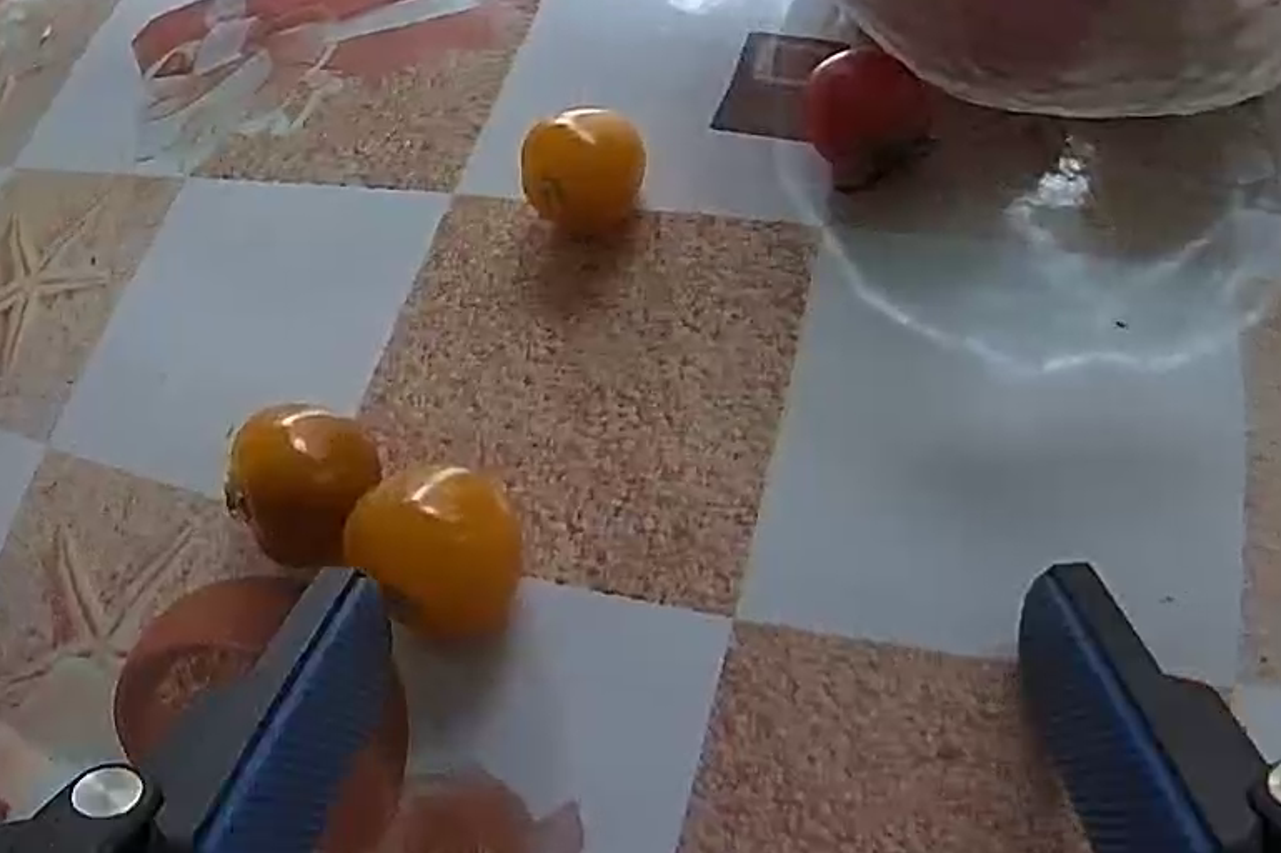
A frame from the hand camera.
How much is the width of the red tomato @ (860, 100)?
About 2.0 cm
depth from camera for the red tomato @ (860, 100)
About 15.3 cm
